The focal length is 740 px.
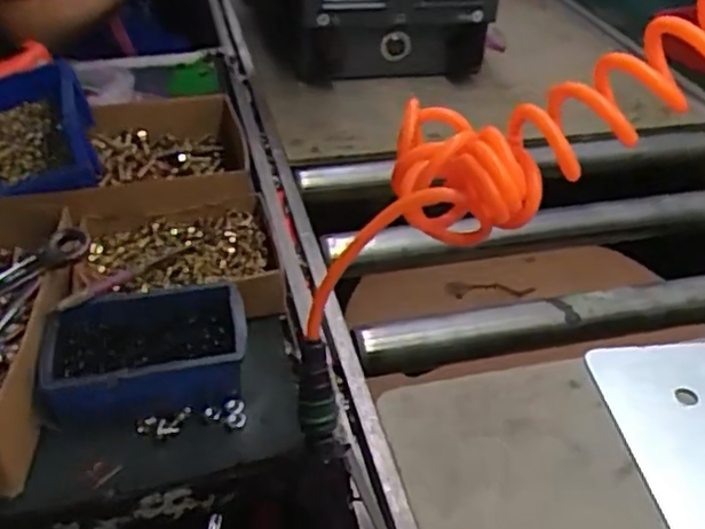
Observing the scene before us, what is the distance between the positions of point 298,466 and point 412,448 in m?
0.10

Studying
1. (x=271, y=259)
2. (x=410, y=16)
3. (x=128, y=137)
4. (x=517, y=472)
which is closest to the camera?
(x=517, y=472)

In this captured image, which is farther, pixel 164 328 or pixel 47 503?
pixel 164 328

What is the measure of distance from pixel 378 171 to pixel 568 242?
235 millimetres

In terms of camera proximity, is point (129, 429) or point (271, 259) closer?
point (129, 429)

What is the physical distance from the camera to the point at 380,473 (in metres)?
0.53

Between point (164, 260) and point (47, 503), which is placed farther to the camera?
point (164, 260)

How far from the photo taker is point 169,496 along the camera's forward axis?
0.49 metres

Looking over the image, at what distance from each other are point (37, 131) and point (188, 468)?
36.0cm

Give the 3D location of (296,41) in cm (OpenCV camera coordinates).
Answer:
(-7.5, -30.1, 100.0)

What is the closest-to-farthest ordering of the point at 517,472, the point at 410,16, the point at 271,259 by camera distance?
1. the point at 517,472
2. the point at 271,259
3. the point at 410,16

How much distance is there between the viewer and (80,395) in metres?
0.51

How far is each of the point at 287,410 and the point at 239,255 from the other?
16.0cm

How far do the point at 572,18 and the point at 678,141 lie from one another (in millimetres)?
406

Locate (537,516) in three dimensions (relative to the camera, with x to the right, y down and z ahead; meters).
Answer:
(0.128, 0.174, 0.510)

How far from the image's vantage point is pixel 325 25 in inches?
36.77

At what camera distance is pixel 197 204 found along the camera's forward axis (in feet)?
2.20

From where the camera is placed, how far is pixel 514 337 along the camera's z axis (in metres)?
0.69

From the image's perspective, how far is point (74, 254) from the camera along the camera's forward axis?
1.838 ft

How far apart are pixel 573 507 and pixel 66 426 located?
35.9 centimetres

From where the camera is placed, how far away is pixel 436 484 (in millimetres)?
522

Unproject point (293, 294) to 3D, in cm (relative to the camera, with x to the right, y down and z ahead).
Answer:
(-5.3, 2.7, 66.3)

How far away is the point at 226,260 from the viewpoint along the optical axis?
0.65m
